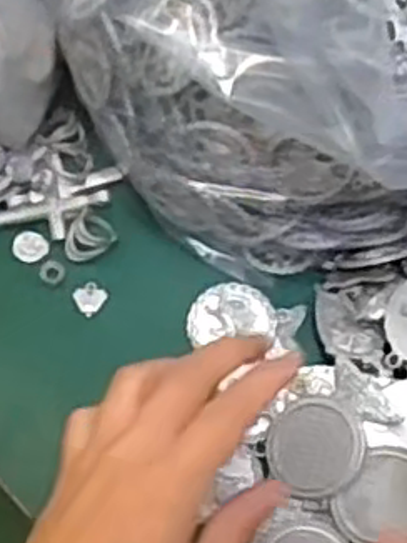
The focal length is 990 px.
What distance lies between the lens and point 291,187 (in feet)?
1.34

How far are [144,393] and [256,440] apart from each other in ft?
0.23

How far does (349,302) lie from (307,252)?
0.03 metres

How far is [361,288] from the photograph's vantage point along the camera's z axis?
1.425ft

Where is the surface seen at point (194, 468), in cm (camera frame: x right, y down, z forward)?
(-0.3, 6.6, 32.7)

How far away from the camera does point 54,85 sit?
45.3 cm

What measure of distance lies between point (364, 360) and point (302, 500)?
0.07 meters

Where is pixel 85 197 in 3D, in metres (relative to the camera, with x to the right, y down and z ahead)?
(-0.053, -0.033, 0.451)

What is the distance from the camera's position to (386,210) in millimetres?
441

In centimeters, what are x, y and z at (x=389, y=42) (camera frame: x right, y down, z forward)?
(6.4, -7.9, 36.2)

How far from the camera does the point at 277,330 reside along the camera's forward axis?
43.1 centimetres

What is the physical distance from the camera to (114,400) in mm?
358

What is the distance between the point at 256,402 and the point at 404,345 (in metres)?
0.09

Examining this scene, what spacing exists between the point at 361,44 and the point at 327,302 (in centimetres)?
12.0

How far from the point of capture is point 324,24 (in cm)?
36.3

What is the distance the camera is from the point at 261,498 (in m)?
0.35

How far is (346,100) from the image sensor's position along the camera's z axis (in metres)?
0.36
